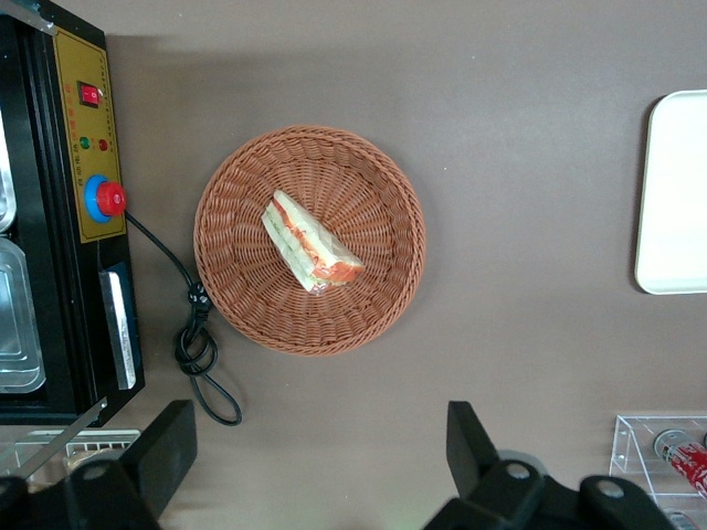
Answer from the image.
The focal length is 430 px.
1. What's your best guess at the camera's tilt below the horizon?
79°.
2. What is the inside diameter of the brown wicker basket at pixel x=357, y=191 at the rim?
27.1 cm.
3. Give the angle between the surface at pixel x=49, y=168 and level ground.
25°.
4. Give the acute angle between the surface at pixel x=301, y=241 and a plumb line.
46°.
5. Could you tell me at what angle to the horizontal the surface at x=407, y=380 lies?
0°.
